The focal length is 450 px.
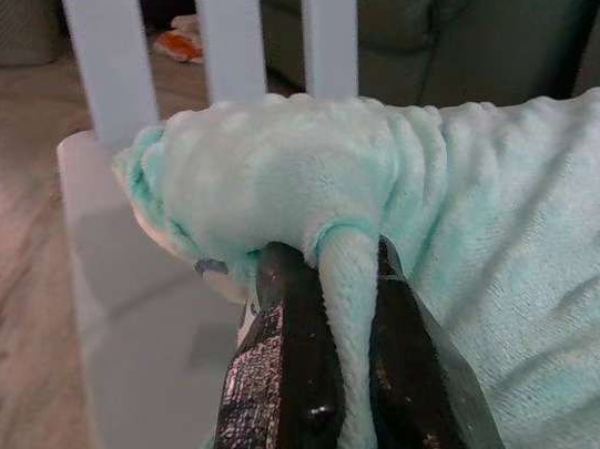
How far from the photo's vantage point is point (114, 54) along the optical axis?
0.321 meters

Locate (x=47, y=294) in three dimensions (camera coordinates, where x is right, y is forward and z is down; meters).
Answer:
(-0.345, 0.617, 0.096)

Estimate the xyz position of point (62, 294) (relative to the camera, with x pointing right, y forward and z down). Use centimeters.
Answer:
(-32.4, 61.7, 9.6)

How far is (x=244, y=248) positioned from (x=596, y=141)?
0.406 ft

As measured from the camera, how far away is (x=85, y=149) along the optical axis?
0.331m

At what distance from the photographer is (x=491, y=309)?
0.102 meters

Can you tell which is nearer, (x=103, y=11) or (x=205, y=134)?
(x=205, y=134)

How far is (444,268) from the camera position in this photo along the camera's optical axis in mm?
112

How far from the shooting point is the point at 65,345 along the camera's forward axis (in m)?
0.551

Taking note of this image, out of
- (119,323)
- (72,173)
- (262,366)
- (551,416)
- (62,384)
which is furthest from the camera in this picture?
(62,384)

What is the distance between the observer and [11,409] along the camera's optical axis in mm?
479

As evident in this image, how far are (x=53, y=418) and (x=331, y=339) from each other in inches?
20.50

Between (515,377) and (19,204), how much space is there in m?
0.885

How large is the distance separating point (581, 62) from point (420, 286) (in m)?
0.627

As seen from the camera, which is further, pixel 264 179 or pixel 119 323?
pixel 119 323

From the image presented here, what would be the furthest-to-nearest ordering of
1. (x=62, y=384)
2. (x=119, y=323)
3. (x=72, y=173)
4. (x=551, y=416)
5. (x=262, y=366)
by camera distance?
(x=62, y=384) → (x=72, y=173) → (x=119, y=323) → (x=551, y=416) → (x=262, y=366)

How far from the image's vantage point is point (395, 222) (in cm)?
11.8

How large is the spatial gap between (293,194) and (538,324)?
0.202 feet

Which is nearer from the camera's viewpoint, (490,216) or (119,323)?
(490,216)

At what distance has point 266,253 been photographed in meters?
0.092

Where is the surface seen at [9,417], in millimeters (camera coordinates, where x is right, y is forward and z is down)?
(-304, 472, 202)

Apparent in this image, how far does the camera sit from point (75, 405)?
19.19 inches

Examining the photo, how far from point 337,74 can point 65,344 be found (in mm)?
450
